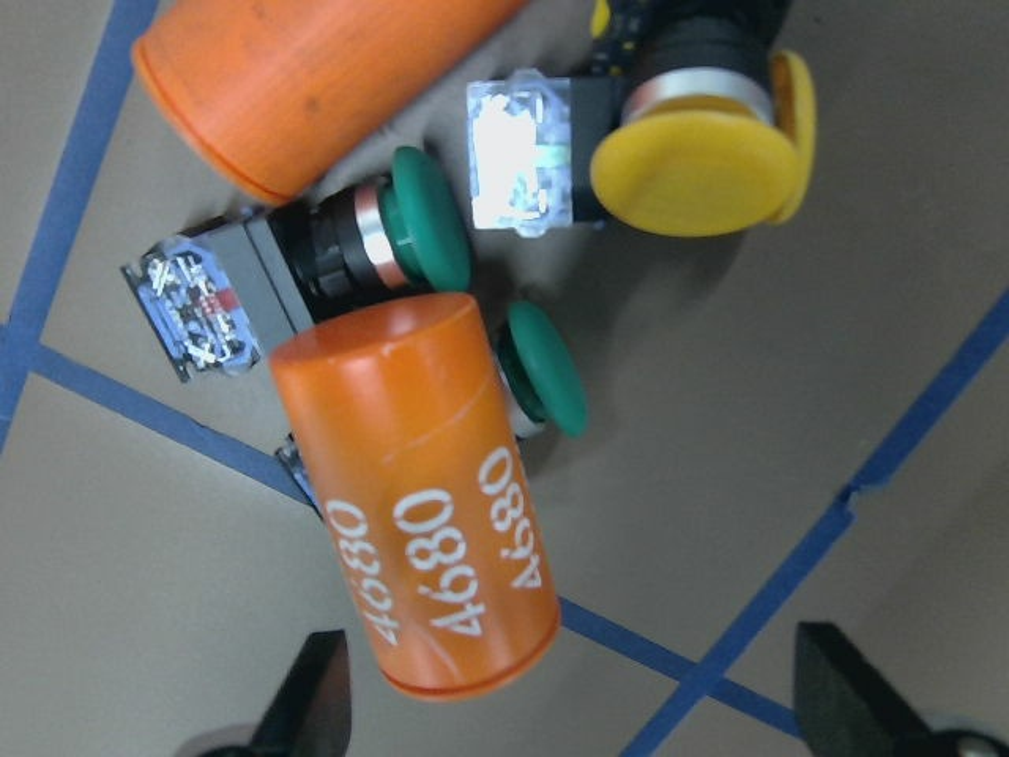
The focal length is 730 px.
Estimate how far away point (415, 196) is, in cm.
16.2
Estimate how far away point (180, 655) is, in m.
0.256
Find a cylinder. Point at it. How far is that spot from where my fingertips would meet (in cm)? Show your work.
Where the fingertips would meet: at (565, 643), depth ≈ 16.0 cm
Cylinder: at (390, 390), depth ≈ 13.4 cm
Ahead = object depth − fingertip depth = 13.4 − 16.0 = -2.6 cm
Right of the fingertips ≈ -3.4 cm
Down from the fingertips ≈ -5.6 cm
Straight-line distance = √(ahead² + right² + down²) = √((-2.6)² + (-3.4)² + (-5.6)²) = 7.0 cm
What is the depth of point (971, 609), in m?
0.244
